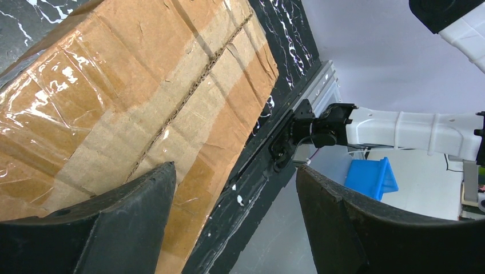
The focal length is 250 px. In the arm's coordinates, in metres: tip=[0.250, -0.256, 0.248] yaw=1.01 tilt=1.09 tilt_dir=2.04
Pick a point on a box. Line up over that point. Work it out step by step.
Box: pixel (136, 93)
Going straight down, the gripper lands at: (205, 164)
Offset right in the picture ≈ -0.050 m
Offset up in the picture ≈ 0.042 m
Picture right, in the arm's axes = (cos(yaw), sin(yaw)) = (cos(1.01), sin(1.01)) = (0.532, 0.847)
Picture up, in the arm's axes = (-sin(yaw), cos(yaw)) = (-0.847, 0.532)
Move = offset right × picture right + offset up × picture up = -0.050 × (0.532, 0.847) + 0.042 × (-0.847, 0.532) = (-0.062, -0.020) m
Goal = tip + move = (0.250, -0.256) + (-0.062, -0.020) = (0.188, -0.276) m
Distance to move = √((-0.062)² + (-0.020)²) = 0.065 m
Lined up before moving (within 0.02 m)? 0.065 ≥ 0.02, so no
